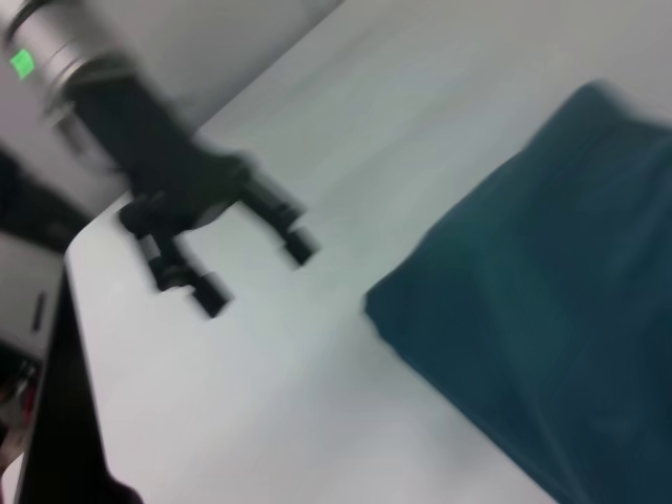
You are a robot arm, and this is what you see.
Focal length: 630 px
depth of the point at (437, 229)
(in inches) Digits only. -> 18.1
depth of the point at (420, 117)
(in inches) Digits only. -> 22.0
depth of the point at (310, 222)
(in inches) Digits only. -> 21.6
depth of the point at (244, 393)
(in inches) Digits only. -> 18.3
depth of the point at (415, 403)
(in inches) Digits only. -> 14.9
